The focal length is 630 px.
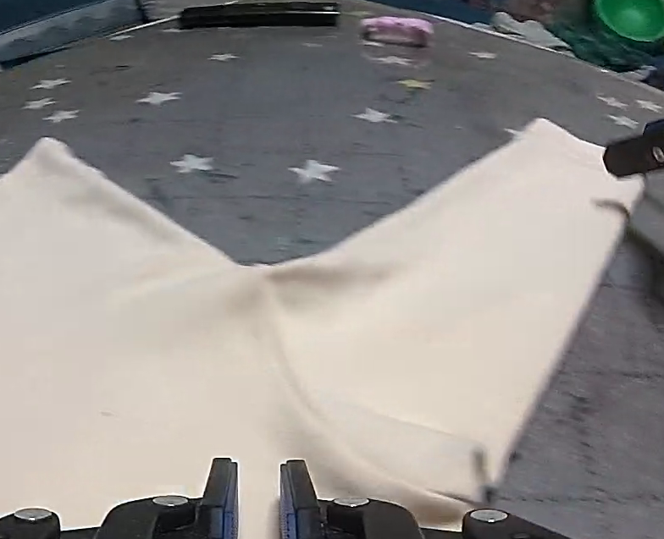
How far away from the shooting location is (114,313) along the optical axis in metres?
0.236

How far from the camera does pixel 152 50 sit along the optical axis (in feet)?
1.786

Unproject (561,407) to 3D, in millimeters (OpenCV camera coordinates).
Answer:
(80, 46, 205)

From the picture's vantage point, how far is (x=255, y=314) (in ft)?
0.754

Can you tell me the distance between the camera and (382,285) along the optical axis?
24.7 centimetres

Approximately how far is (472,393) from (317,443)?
5.9 centimetres

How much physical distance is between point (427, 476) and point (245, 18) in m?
0.543

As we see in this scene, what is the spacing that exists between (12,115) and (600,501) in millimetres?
455

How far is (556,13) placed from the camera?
1.721 meters

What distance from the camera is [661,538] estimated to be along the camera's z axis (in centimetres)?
16.1

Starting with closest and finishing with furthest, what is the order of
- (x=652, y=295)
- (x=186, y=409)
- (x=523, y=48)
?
1. (x=186, y=409)
2. (x=652, y=295)
3. (x=523, y=48)

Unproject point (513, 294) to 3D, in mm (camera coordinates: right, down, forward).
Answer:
(74, 9, 249)

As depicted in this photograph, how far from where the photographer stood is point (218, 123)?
0.393m

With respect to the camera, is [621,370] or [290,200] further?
[290,200]

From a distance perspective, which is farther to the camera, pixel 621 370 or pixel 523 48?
pixel 523 48

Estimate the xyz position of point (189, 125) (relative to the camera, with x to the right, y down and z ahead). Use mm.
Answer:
(-90, -93, 391)

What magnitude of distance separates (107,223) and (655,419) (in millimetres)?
249

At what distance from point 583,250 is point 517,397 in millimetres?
103

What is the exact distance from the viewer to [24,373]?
20.9cm

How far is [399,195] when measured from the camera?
317mm

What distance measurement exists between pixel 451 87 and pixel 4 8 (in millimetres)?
1620

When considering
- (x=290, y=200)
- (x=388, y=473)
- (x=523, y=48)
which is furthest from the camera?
(x=523, y=48)

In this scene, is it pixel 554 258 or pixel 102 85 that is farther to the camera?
pixel 102 85
